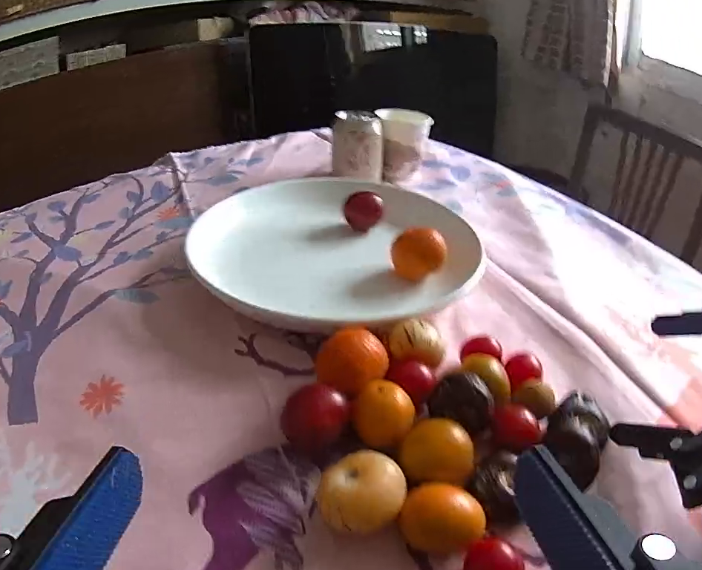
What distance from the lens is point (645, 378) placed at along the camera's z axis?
301 millimetres

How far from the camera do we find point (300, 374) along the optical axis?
0.967 feet

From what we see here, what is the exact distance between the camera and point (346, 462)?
0.207 meters

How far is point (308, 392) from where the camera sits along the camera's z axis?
0.237 m

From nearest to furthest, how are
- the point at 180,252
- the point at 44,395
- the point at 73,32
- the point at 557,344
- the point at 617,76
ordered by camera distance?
the point at 44,395
the point at 557,344
the point at 180,252
the point at 73,32
the point at 617,76

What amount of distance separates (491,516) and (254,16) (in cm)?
140.3

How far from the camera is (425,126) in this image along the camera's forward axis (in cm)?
55.9

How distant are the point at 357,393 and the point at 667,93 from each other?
1581mm

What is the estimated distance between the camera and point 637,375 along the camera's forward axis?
0.304 m

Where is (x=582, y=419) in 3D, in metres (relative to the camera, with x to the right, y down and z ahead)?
(0.138, 0.076, 0.237)

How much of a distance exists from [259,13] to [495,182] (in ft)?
3.418

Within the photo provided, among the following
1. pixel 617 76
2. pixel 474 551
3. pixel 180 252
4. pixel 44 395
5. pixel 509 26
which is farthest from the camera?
pixel 509 26

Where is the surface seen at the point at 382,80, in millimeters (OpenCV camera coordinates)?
(104, -642, 1331)

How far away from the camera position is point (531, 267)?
423 mm

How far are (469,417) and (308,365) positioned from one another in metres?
0.116

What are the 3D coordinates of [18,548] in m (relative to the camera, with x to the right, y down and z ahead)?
(-0.059, 0.046, 0.055)

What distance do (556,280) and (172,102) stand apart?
107.6cm

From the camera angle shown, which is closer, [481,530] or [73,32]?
[481,530]

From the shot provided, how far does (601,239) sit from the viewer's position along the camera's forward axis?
0.482 metres

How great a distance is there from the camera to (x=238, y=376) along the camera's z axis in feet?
0.948

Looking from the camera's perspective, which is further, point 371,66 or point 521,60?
point 521,60

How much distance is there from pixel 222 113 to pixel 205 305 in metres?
1.004

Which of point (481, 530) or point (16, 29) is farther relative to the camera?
point (16, 29)
